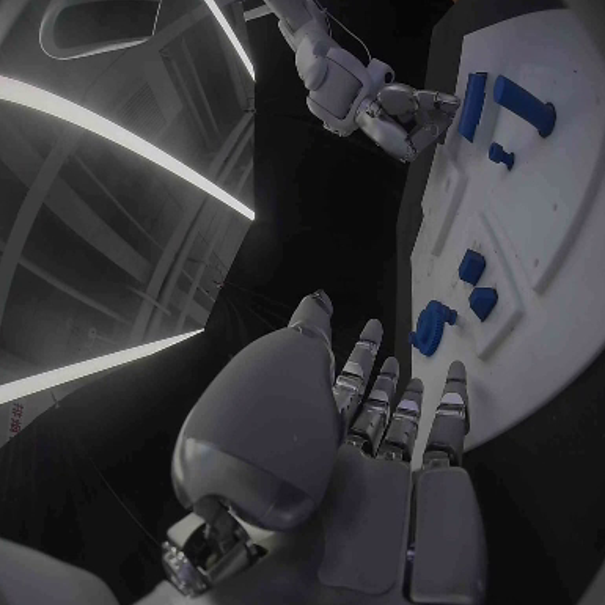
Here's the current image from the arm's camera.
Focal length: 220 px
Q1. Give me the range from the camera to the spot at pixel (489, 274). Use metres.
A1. I'd estimate 0.109 metres.

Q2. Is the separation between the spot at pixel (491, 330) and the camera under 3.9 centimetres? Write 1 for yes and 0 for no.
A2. 0

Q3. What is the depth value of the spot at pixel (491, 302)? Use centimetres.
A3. Roughly 9.8 centimetres from the viewpoint.

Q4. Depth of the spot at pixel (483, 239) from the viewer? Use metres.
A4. I'd say 0.122 metres.

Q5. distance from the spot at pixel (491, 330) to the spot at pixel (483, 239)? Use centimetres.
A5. Around 5.9 centimetres, point to point.

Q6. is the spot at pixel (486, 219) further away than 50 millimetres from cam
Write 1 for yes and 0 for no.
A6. 1

